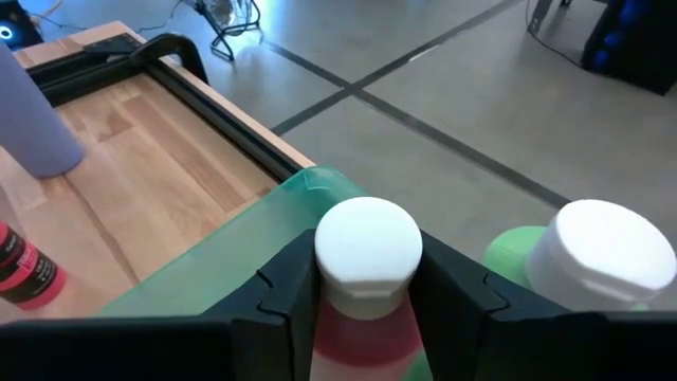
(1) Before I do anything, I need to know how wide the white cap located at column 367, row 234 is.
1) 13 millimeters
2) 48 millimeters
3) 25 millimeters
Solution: 3) 25 millimeters
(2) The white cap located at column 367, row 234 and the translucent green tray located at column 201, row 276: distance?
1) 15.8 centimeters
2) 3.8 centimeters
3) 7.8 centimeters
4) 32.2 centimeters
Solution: 1) 15.8 centimeters
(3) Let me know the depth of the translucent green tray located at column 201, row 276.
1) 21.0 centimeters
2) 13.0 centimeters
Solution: 1) 21.0 centimeters
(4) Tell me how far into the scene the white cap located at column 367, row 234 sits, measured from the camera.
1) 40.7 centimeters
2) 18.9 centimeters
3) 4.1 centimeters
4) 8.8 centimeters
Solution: 4) 8.8 centimeters
